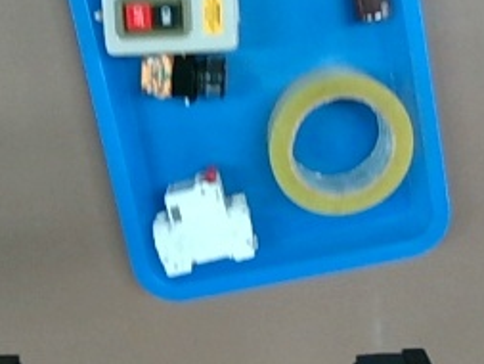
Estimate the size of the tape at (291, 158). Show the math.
True size ≈ 11.5 cm
Opposite edges: (341, 68), (341, 215)
Apparent size = 215 - 68 = 147 px
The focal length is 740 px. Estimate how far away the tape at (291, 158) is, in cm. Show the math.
Depth = focal length · true size / apparent size = 740 · 11.5 / 147 = 57.9 cm
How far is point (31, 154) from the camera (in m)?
0.604
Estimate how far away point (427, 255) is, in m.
0.633
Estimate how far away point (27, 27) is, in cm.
58.3
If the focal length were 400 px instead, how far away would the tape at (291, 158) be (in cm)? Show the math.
Depth = focal length · true size / apparent size = 400 · 11.5 / 147 = 31.3 cm
